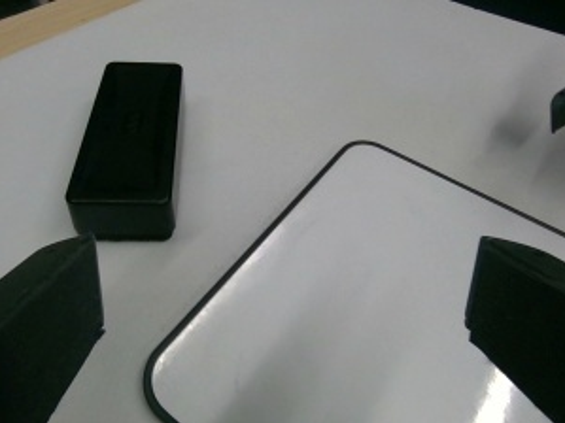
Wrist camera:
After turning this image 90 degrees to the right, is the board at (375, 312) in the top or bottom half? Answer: bottom
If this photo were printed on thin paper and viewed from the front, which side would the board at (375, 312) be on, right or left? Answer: right
